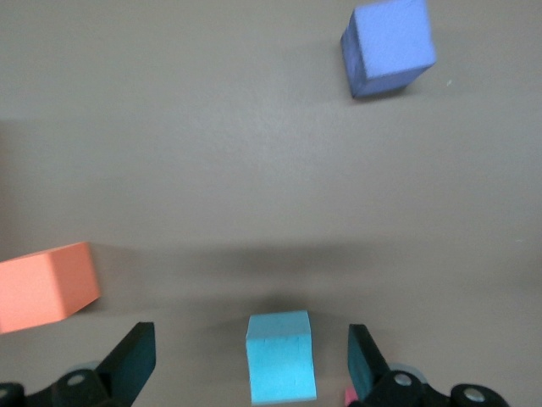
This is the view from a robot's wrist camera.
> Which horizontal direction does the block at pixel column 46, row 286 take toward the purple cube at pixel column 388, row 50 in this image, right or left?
Right.
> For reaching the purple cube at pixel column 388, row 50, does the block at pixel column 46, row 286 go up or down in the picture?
Up.
